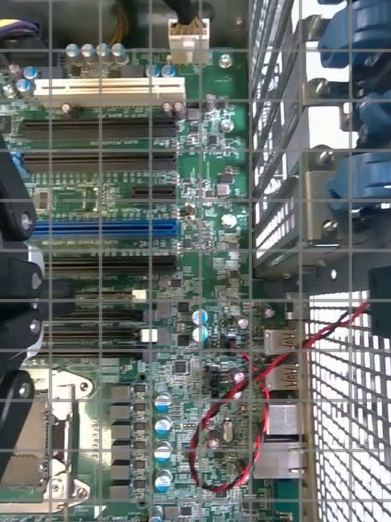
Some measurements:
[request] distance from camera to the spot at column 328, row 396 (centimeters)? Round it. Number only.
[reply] 14
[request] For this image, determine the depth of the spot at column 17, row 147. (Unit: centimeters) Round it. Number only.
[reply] 21
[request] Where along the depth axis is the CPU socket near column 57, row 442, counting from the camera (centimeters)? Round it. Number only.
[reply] 20
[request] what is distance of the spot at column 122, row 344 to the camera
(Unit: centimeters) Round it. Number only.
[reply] 21
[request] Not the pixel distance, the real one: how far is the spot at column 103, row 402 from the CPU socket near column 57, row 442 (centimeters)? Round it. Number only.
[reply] 3
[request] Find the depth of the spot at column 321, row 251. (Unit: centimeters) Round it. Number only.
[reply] 11
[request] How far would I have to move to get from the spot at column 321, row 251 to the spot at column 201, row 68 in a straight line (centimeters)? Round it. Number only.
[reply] 17
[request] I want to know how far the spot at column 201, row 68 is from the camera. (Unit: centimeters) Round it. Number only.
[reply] 22
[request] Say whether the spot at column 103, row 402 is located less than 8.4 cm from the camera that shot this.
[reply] no
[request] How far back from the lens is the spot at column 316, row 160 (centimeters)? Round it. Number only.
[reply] 10
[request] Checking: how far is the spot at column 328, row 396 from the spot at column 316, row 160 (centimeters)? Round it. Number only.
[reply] 10
